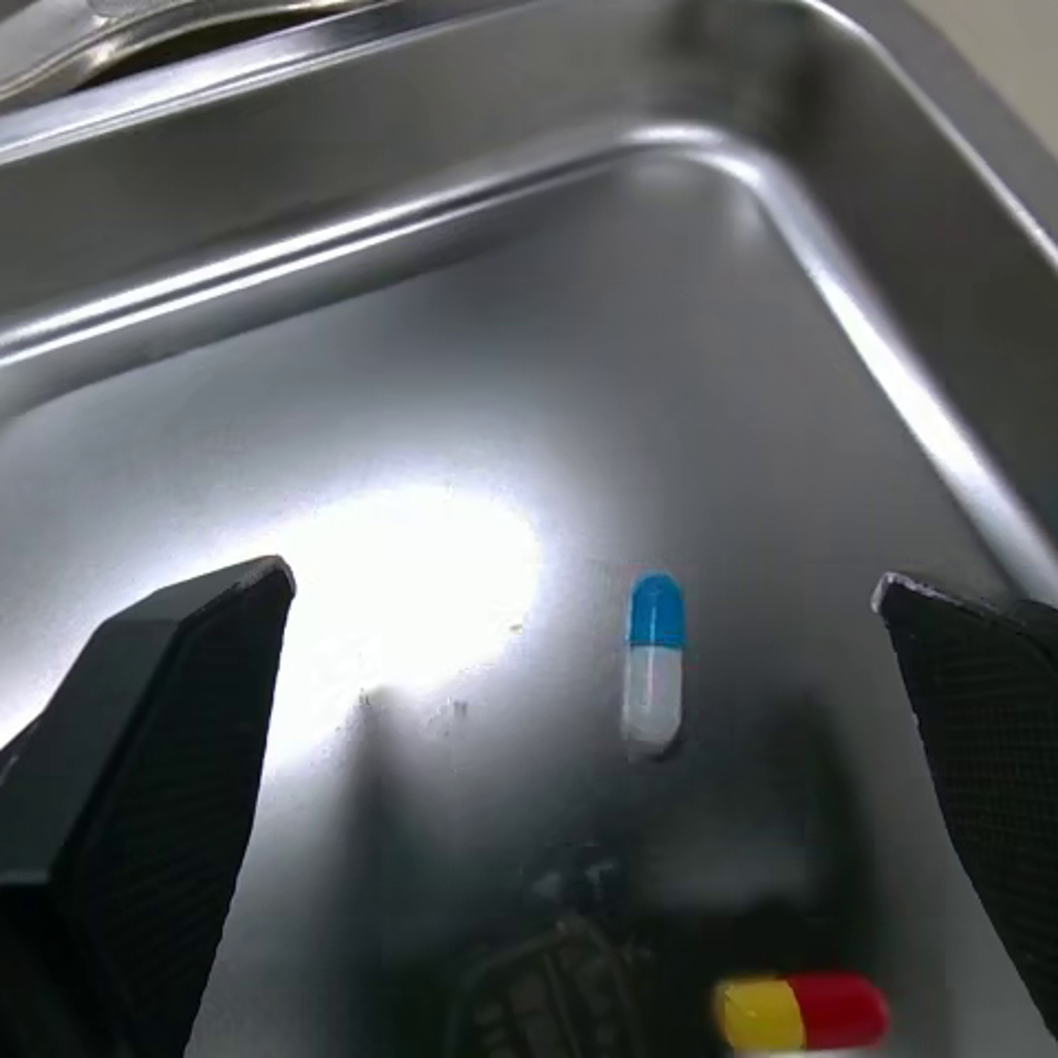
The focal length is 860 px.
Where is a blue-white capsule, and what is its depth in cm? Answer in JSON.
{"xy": [653, 660], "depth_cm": 11.9}
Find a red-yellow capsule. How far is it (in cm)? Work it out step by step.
Pixel: (801, 1010)
Opposite edges: (715, 1017), (887, 1008)
Size in the image = √((887 − 715)² + (1017 − 1008)²) = 172 px
True size ≈ 2.0 cm
Distance from the camera = focal length × true size ÷ size in the image = 860 × 2.0 ÷ 172 = 10.0 cm
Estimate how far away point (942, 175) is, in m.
0.134
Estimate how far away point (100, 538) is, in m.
0.137
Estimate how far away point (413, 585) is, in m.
0.132
